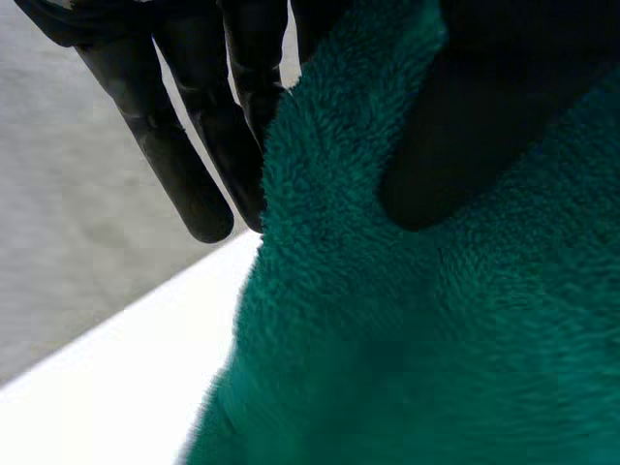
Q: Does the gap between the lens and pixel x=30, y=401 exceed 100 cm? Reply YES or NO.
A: NO
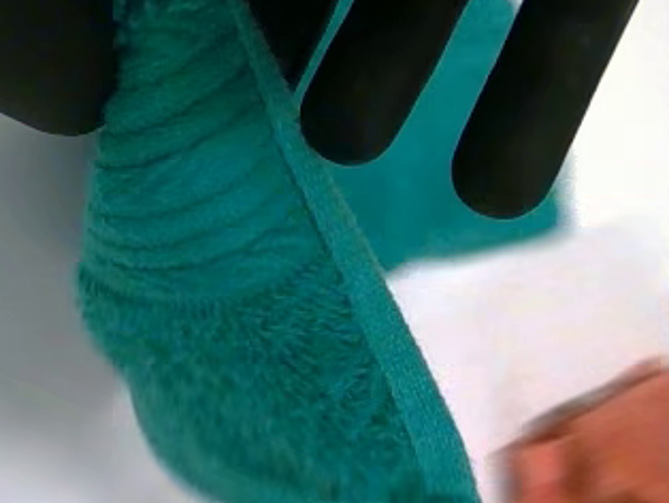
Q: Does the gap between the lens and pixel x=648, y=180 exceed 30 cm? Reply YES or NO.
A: YES
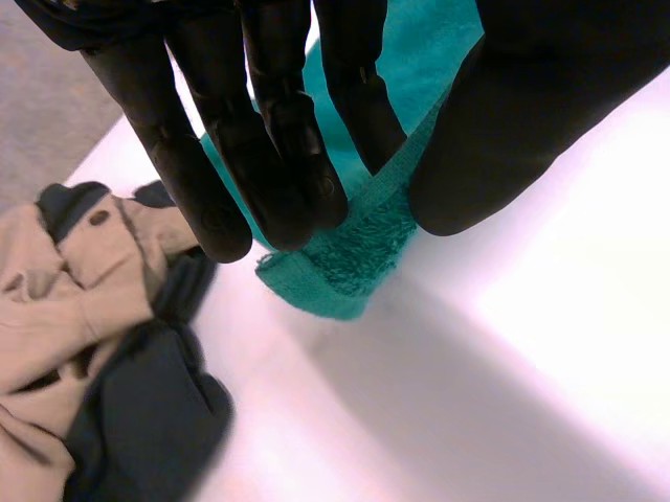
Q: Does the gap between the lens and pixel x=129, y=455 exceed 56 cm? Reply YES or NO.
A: NO
